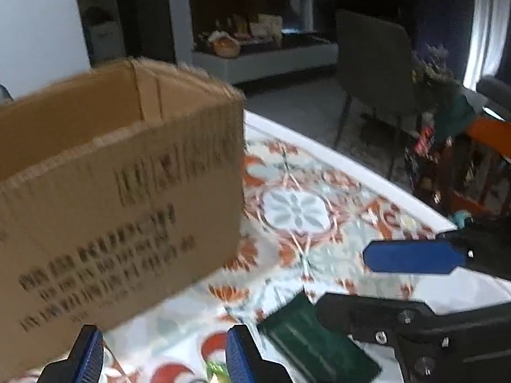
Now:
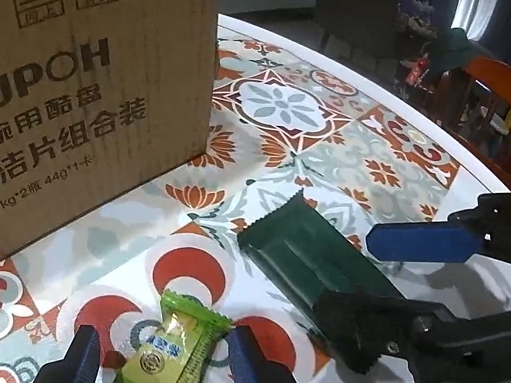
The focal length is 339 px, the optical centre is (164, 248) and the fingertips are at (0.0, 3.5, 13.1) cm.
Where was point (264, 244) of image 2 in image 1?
[274, 328]
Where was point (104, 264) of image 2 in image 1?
[169, 342]
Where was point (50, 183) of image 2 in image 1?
[133, 290]
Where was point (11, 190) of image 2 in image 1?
[109, 296]
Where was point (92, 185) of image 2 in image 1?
[159, 288]
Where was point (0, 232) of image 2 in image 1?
[98, 321]
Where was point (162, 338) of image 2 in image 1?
out of view
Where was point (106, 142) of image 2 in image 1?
[170, 263]
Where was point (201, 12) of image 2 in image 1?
[232, 176]
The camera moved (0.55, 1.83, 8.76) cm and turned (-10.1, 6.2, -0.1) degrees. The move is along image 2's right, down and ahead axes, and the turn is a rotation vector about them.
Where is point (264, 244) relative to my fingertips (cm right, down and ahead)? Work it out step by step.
In image 1: (274, 328)
Lens distortion: too large to triangulate
Estimated depth ≈ 15.7 cm
Right of the camera ≈ 4.8 cm
Down from the camera ≈ -0.2 cm
From the fingertips = (right, down, depth) - fingertips = (4.8, -0.2, 15.7) - (0.0, 3.5, 13.1) = (4.8, -3.7, 2.6) cm
Between the fingers? no
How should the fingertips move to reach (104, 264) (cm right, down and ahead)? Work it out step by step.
In image 1: (169, 342)
Lens distortion: small
With the camera's turn undone = (169, 342) rotated by (10.1, -6.2, 0.1) degrees = (132, 280)
Shift in x = 132 - 104 = 28 px
Pixels from centre = 132 - 164 = -32 px
Depth = (focal length * move right - pixels from centre * move ahead) / shift = (339 * 0.55 - (-32) * 8.76) / 28 = (186.45 - (-280.32)) / 28 = 466.77 / 28 = 16.7 cm
Right of the camera = (x - centre x) * depth / focal length = (104 - 164) * 16.7 / 339 = -3.0 cm
Down from the camera = (y - centre y) * depth / focal length = (264 - 248) * 16.7 / 339 = 0.8 cm
From the fingertips = (right, down, depth) - fingertips = (-3.0, 0.8, 16.7) - (0.0, 3.5, 13.1) = (-3.0, -2.7, 3.6) cm
Between the fingers? no
